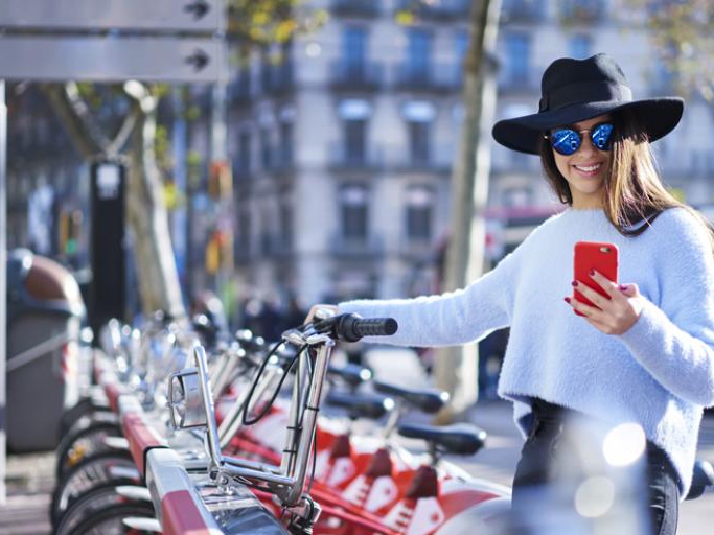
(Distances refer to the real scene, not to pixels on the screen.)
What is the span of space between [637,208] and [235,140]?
54.3 metres

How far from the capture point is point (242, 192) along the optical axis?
56.3 meters

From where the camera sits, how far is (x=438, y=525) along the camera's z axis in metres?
4.15

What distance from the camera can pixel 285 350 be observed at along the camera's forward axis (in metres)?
5.70

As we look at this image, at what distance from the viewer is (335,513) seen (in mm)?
4570

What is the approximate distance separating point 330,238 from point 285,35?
3112 centimetres

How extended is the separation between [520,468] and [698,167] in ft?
168

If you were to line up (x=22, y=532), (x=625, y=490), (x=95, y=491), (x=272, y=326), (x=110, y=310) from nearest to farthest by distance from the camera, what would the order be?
(x=625, y=490) < (x=95, y=491) < (x=22, y=532) < (x=110, y=310) < (x=272, y=326)

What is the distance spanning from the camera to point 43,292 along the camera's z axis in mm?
11356

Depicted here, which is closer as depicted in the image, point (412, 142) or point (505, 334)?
point (505, 334)

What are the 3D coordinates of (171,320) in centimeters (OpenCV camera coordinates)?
(-115, 33, 788)

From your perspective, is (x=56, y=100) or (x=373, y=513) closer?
(x=373, y=513)

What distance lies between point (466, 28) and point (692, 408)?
5125 centimetres

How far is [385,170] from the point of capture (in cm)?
5113

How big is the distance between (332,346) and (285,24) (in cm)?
1714

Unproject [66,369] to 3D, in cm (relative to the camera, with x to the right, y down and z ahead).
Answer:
(-258, 90, 1120)

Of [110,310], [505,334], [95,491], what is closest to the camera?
[95,491]

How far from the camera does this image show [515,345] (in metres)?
3.12

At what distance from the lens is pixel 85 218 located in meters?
55.5

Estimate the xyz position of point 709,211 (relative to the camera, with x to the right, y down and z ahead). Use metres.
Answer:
(5.44, -0.86, 19.54)

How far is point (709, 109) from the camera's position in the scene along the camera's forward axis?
173 feet

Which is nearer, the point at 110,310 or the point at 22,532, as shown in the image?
the point at 22,532

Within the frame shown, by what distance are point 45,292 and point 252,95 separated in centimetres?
4361
